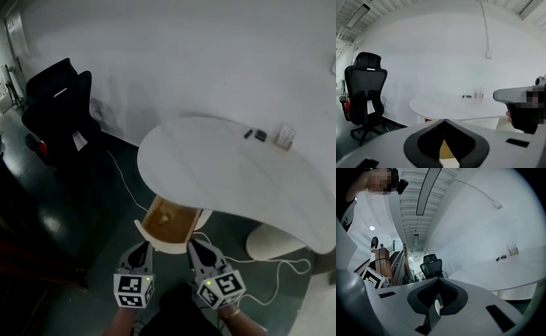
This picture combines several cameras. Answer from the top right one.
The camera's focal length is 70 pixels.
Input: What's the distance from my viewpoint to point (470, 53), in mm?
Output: Close to 821 mm.
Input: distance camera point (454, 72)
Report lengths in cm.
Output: The camera is 86.2 cm from point (454, 72).
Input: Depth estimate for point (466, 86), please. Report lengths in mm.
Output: 840 mm from the camera.
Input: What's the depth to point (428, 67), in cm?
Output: Maybe 91.6 cm.
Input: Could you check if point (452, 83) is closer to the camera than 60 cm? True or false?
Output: false
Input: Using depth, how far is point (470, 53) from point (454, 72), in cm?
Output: About 34.0 cm.
